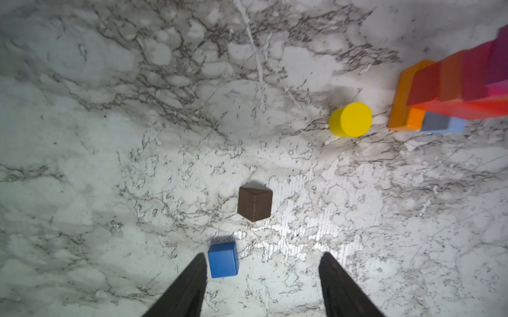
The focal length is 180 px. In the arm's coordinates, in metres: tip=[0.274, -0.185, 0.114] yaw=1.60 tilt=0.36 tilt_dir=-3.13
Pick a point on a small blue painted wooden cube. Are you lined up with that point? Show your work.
Small blue painted wooden cube: at (223, 256)
Going straight down, the gripper lands at: (258, 204)
Gap right in the picture ≈ -0.040 m
Gap up in the picture ≈ -0.056 m
Picture right, in the arm's axes = (cos(yaw), sin(yaw)) = (cos(1.60), sin(1.60)) = (-0.029, 1.000)
Picture up, in the arm's axes = (-sin(yaw), cos(yaw)) = (-1.000, -0.029)
Move = gap right · picture right + gap up · picture up = -0.040 · (-0.029, 1.000) + (-0.056) · (-1.000, -0.029) = (0.057, -0.038) m
New position = tip + move = (0.274, -0.185) + (0.057, -0.038) = (0.331, -0.223) m
Distance to move = √(0.057² + (-0.038)²) = 0.069 m
Lined up (within 0.02 m)? 0.069 ≥ 0.02, so no
